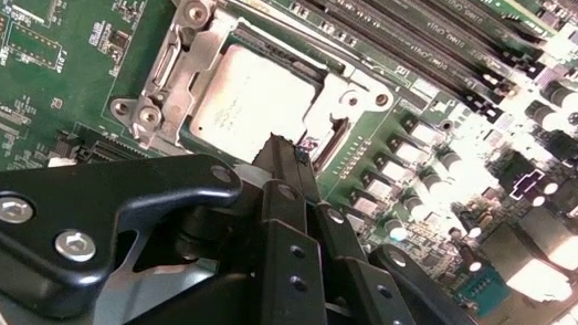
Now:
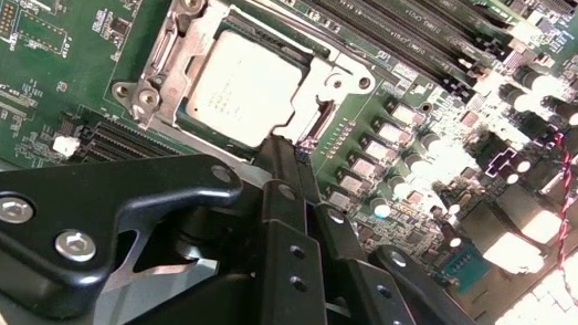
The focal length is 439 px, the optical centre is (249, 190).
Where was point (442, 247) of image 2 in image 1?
[460, 270]
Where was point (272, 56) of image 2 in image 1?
[283, 72]
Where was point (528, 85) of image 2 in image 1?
[558, 103]
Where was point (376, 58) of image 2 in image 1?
[394, 73]
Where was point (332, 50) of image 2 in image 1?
[347, 65]
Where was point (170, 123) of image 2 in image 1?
[173, 142]
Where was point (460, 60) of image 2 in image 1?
[485, 76]
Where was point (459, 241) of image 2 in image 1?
[479, 265]
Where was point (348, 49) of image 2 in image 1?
[364, 64]
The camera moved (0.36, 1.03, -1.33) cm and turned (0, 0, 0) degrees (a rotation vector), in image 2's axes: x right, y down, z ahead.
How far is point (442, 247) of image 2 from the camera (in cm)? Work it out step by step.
Same point in image 1: (460, 270)
Lens distortion: small
Without the rotation = (460, 270) rotated by (0, 0, 0) degrees = (460, 270)
Shift in y = 270 − 247 = 23 px
Pixels from centre = 270 − 190 = 80 px
Depth = (focal length × move down − pixels from centre × move ahead) / shift = (439 × 1.03 − 80 × (-1.33)) / 23 = (452.17 − (-106.4)) / 23 = 558.57 / 23 = 24.3 cm
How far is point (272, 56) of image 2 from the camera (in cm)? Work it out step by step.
Same point in image 1: (283, 72)
Lens distortion: small
Without the rotation = (283, 72) rotated by (0, 0, 0) degrees = (283, 72)
Shift in y = 72 − 56 = 16 px
Pixels from centre = 72 − 190 = -118 px
Depth = (focal length × move down − pixels from centre × move ahead) / shift = (439 × 1.03 − (-118) × (-1.33)) / 16 = (452.17 − 156.94) / 16 = 295.23 / 16 = 18.5 cm
